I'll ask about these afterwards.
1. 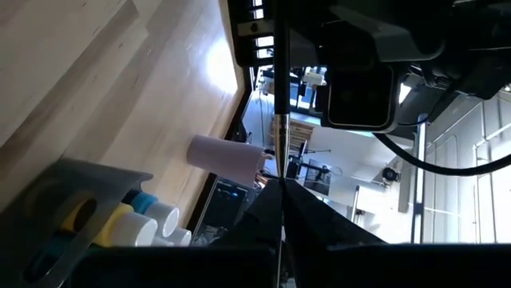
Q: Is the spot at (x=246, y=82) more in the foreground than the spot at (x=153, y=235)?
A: no
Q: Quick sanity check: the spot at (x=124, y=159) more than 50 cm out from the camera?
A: no
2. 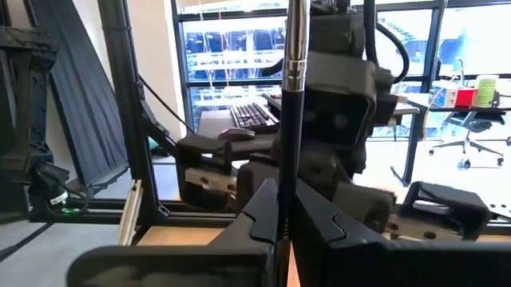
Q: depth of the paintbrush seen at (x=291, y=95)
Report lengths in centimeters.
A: 8.0 cm
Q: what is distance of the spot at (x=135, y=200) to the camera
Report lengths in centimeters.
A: 49.7 cm
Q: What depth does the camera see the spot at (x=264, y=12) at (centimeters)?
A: 310.9 cm
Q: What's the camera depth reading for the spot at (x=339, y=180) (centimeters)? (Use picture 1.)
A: 448.3 cm
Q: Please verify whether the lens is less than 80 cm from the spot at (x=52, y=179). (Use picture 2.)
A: yes
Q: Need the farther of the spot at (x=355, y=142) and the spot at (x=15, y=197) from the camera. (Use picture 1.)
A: the spot at (x=355, y=142)
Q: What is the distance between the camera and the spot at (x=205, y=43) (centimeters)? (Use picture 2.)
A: 333.8 cm
